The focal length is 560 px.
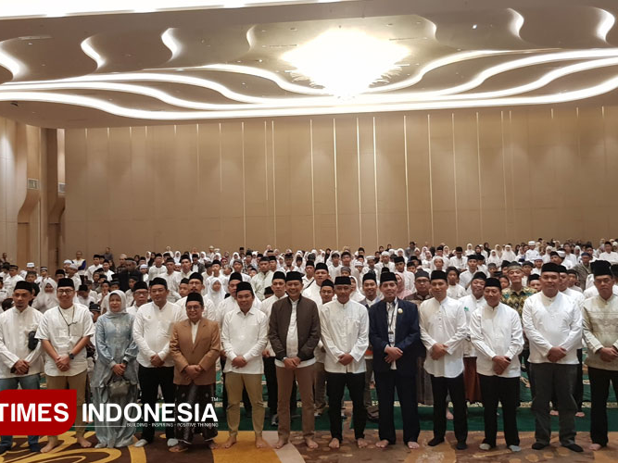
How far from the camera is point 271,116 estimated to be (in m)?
16.8

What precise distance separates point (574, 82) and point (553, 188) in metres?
6.15

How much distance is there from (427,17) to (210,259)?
32.5ft

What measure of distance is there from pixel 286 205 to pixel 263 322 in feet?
49.8

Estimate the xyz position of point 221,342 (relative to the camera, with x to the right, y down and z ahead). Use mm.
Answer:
(-838, 1065, 5379)

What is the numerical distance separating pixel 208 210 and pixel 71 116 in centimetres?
614

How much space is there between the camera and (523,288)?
625cm

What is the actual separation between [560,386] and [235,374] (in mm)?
2870

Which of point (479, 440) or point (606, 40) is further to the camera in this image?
point (606, 40)

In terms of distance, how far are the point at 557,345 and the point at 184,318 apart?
3404 mm

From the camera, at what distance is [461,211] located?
19.9 meters

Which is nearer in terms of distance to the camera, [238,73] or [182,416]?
[182,416]

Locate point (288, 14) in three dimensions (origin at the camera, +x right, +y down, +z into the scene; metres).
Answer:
(-0.30, -3.23, 8.34)

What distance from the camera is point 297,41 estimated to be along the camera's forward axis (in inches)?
417

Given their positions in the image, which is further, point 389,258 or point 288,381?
point 389,258

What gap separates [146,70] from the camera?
12.6m

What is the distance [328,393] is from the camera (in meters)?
5.21

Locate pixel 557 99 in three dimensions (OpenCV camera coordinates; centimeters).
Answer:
(710, -378, 1619)

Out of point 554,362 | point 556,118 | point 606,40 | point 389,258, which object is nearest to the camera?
point 554,362

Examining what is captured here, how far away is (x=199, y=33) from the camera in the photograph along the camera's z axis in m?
9.44

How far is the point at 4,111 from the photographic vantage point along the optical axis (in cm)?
1471

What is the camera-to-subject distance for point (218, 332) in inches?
203

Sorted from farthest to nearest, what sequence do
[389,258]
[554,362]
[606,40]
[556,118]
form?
[556,118]
[389,258]
[606,40]
[554,362]
